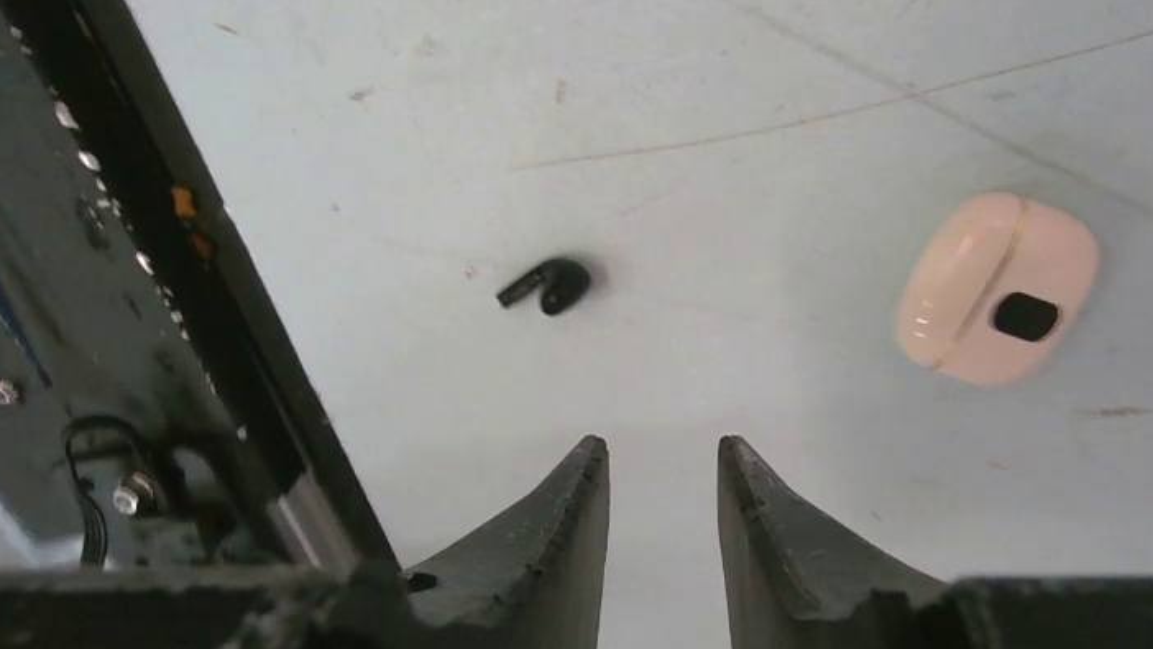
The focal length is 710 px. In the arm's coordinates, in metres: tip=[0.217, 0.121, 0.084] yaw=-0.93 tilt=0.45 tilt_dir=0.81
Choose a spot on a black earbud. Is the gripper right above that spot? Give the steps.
Black earbud: at (562, 278)
Going straight down, the gripper lands at: (683, 311)
Offset right in the picture ≈ -0.037 m
Offset up in the picture ≈ 0.013 m
Picture right, in the arm's axes = (cos(yaw), sin(yaw)) = (cos(-0.93), sin(-0.93)) = (0.598, -0.802)
Picture up, in the arm's axes = (-sin(yaw), cos(yaw)) = (0.802, 0.598)
Move = offset right × picture right + offset up × picture up = -0.037 × (0.598, -0.802) + 0.013 × (0.802, 0.598) = (-0.012, 0.037) m
Goal = tip + move = (0.217, 0.121) + (-0.012, 0.037) = (0.205, 0.158) m
Distance to move = √((-0.012)² + 0.037²) = 0.039 m
Lined up (within 0.02 m)? 0.039 ≥ 0.02, so no
